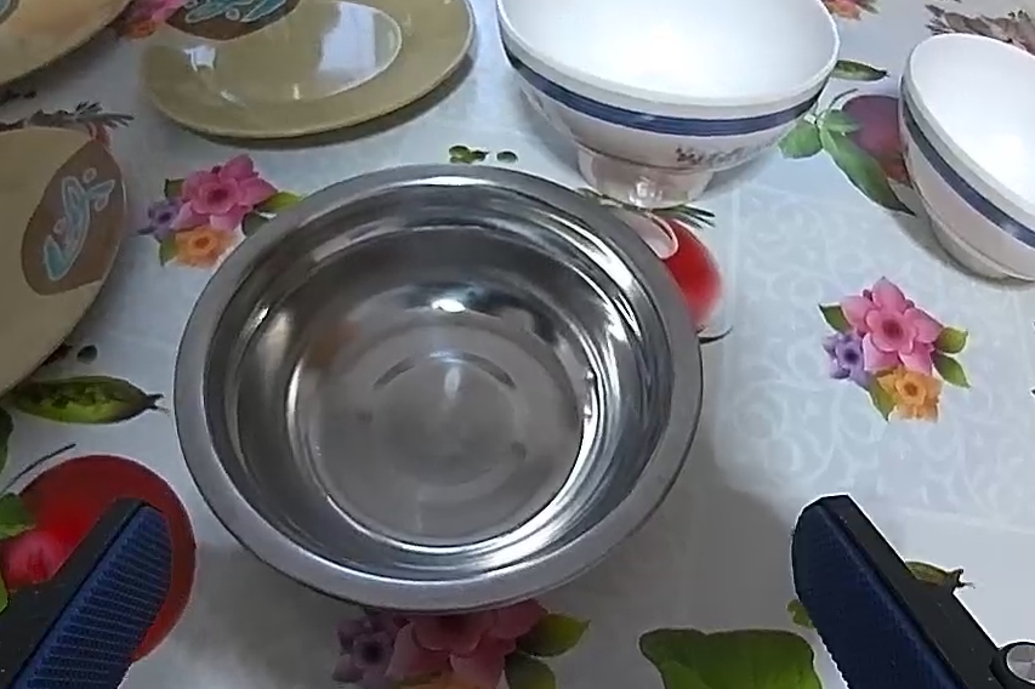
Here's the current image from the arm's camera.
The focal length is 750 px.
> The camera is staying still. Which way should the small white bowl at pixel 1027,178 move so it's centred from side to side in the photo?
left
> In terms of the image's left and right, which way does the steel bowl at pixel 441,381 go to reach the small white bowl at pixel 1027,178?
right
> Based on the photo, is the steel bowl at pixel 441,381 too wide to grip with fingers that open to 0.07 m? Write 1 for yes and 0 for no.
1
